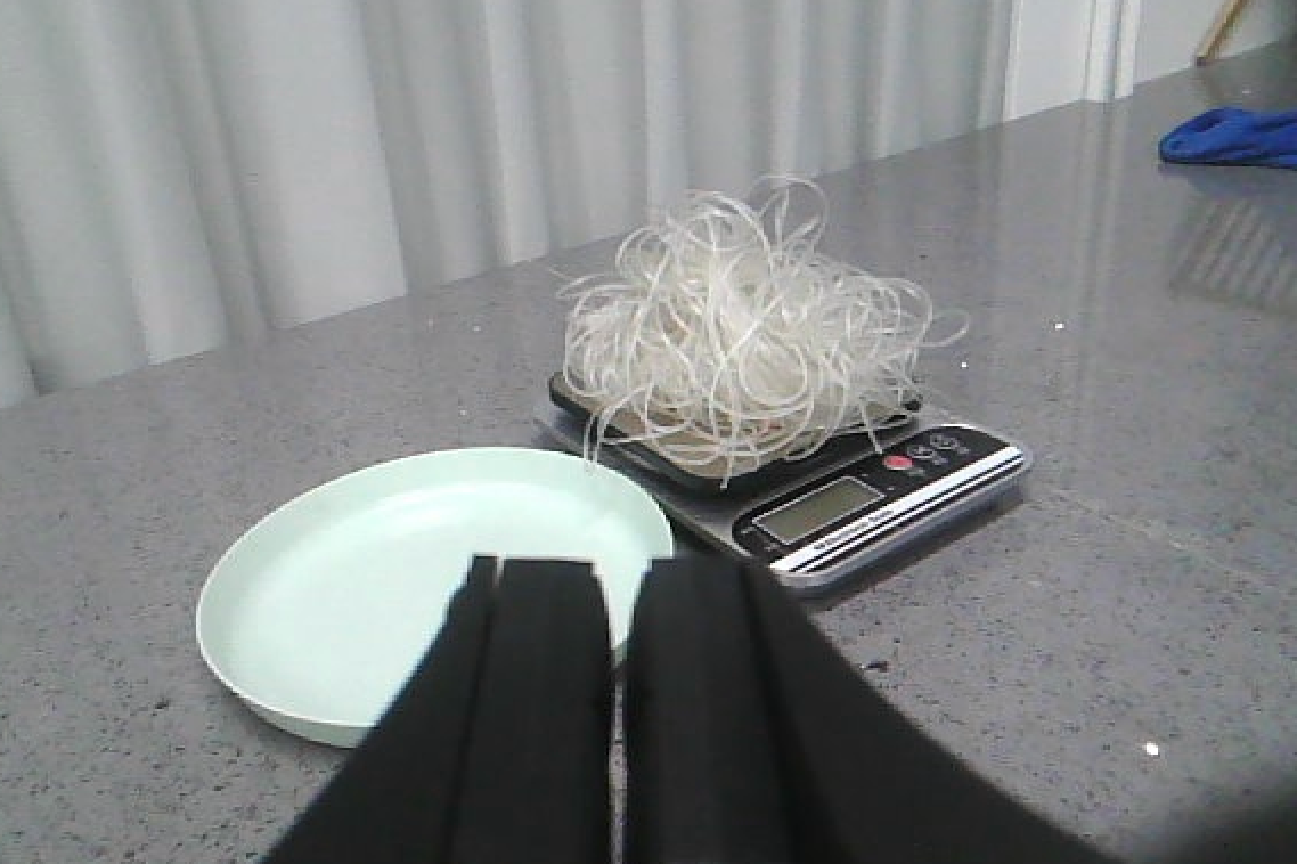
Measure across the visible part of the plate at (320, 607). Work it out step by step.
Physical size ≈ 18.0 cm
Edges: (206, 659), (654, 505)
Apparent size = sqrt((654 - 206)^2 + (659 - 505)^2) = 474 px
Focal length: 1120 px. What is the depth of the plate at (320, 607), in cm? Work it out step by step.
Distance = focal length * physical size / apparent size = 1120 * 18.0 / 474 = 42.5 cm
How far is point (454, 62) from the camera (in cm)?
80.9
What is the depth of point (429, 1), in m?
0.788
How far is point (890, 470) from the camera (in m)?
0.475
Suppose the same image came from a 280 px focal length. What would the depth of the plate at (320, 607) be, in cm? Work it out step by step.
Distance = focal length * physical size / apparent size = 280 * 18.0 / 474 = 10.6 cm
